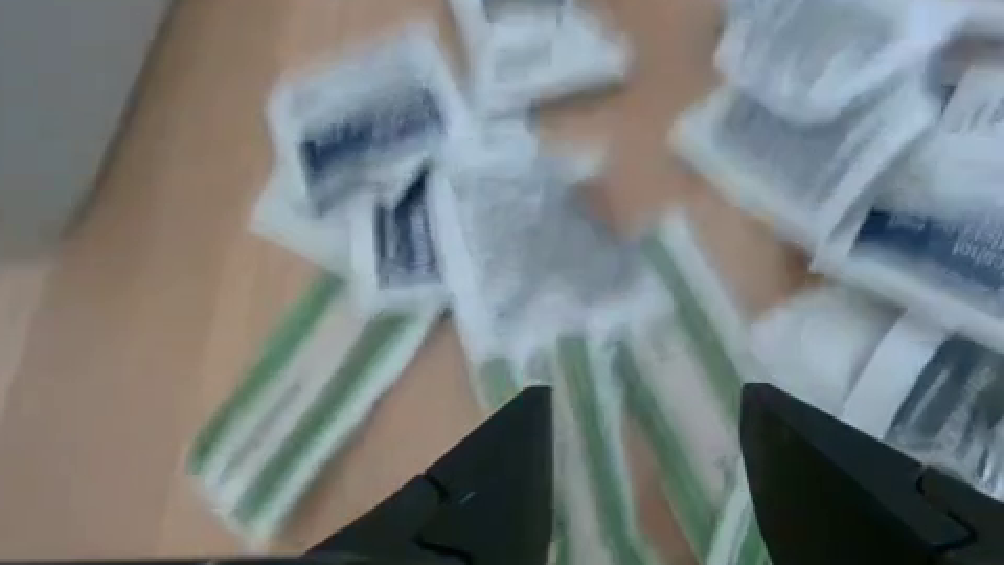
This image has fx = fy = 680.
Q: Would the left-right distance between the green-striped strip near column 283, row 344 and the green-print bandage strip near column 576, row 358 start shrinking if the green-striped strip near column 283, row 344 rolled toward the left of the picture?
A: no
Q: A cursor meant for the green-print bandage strip near column 576, row 358 was placed on the white packet near column 367, row 111 by mistake. Which direction, as seen in this photo, corrects it: left or right?
A: right
Q: Suppose the image is mirrored top-to-bottom; is the green-striped strip near column 283, row 344 then positioned lower in it than the white packet near column 367, row 111?
A: no
Q: If the camera swivels sideways, in which direction, right or left, is the green-striped strip near column 283, row 344 lost before it is ever centred?
A: right
